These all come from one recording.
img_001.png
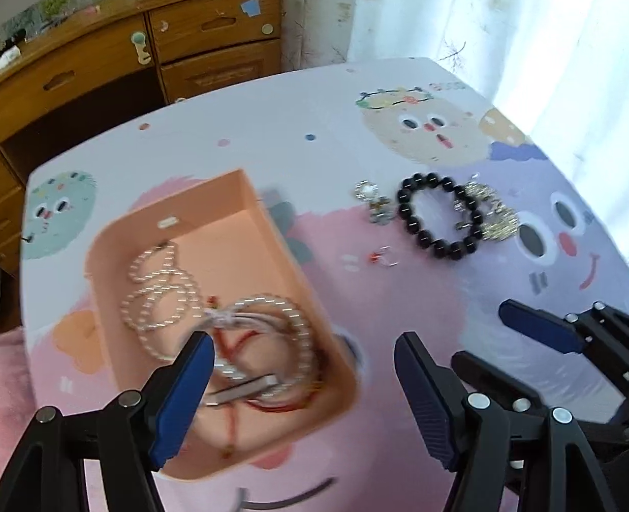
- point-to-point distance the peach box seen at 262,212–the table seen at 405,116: 25.6 cm.
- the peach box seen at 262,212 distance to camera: 20.6 cm.
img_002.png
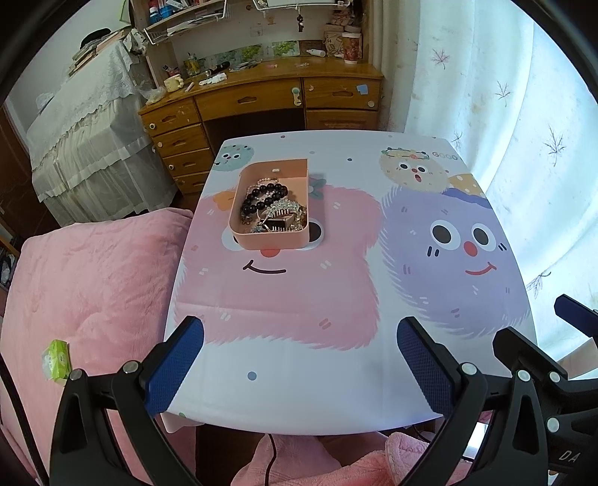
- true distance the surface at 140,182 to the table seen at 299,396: 137.6 cm.
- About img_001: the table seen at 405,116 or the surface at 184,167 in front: The surface at 184,167.
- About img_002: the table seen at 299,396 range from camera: 26.1 cm.
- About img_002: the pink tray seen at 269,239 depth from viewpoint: 35.4 cm.
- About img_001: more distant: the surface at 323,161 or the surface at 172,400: The surface at 323,161.
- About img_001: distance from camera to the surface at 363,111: 34.8 cm.
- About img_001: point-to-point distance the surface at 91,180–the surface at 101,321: 19.7 cm.
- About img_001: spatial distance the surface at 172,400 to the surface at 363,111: 36.2 cm.
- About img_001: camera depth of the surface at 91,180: 26.8 cm.
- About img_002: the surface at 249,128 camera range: 101.5 cm.
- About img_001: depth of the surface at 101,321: 15.8 cm.
